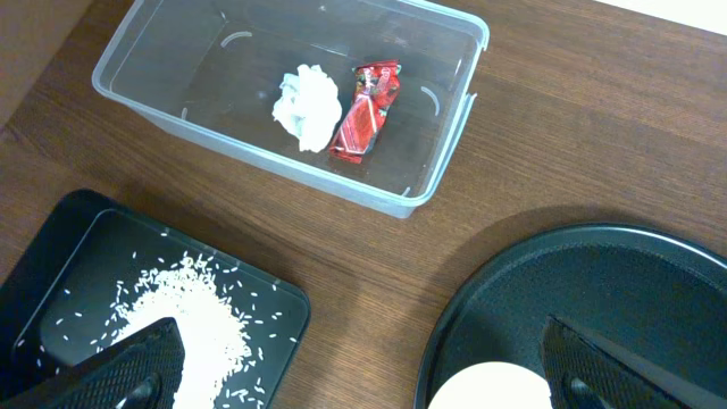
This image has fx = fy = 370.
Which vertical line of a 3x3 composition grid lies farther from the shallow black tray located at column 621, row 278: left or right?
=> left
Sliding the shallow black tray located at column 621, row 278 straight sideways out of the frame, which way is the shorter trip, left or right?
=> right
